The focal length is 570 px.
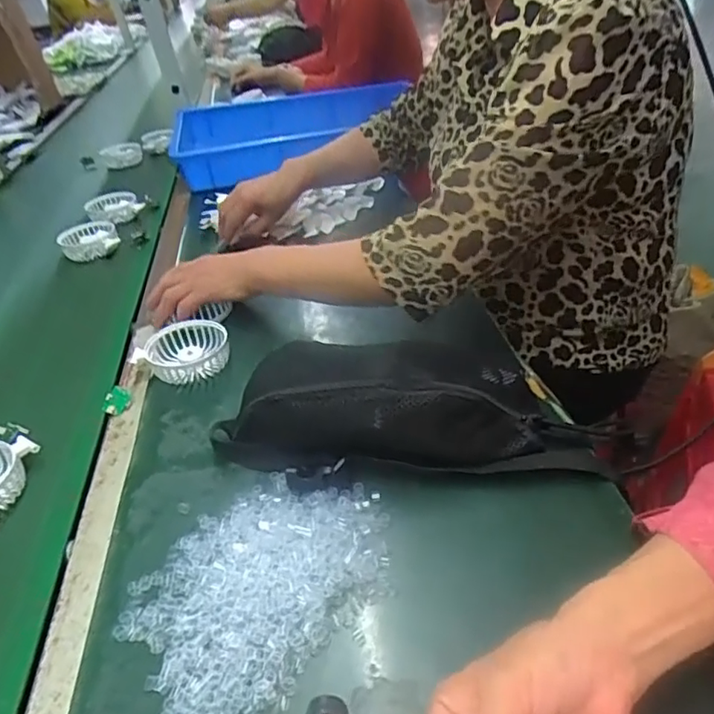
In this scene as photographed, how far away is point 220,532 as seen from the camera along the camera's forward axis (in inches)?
17.83

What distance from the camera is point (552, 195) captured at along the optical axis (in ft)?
1.86

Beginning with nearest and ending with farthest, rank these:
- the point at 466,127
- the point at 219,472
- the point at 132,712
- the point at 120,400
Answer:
the point at 132,712 < the point at 219,472 < the point at 120,400 < the point at 466,127

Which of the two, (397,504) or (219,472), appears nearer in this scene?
(397,504)

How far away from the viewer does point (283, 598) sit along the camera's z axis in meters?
0.39

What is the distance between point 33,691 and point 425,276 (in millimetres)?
453

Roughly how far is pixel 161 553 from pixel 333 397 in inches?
7.12

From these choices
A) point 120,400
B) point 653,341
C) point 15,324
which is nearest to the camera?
point 120,400

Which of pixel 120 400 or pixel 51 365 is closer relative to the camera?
pixel 120 400

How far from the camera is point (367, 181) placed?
1.01 m

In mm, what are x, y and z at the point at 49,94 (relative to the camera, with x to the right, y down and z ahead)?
(-907, -774, 1805)

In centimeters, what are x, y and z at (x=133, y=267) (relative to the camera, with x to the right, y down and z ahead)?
(-37.0, -14.7, 98.8)

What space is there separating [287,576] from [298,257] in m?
0.34

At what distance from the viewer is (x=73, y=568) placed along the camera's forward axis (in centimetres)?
46.2

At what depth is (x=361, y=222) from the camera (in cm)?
94.7

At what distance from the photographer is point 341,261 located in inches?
23.78

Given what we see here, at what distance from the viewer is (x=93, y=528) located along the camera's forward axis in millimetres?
490

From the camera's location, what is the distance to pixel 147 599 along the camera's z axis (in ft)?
1.37

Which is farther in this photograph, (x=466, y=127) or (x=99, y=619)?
(x=466, y=127)

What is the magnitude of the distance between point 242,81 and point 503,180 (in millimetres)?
1517

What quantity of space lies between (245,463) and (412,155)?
608mm

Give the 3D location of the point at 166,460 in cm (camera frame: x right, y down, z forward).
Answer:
(-17.7, 9.8, 54.3)

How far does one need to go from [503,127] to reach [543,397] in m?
0.26
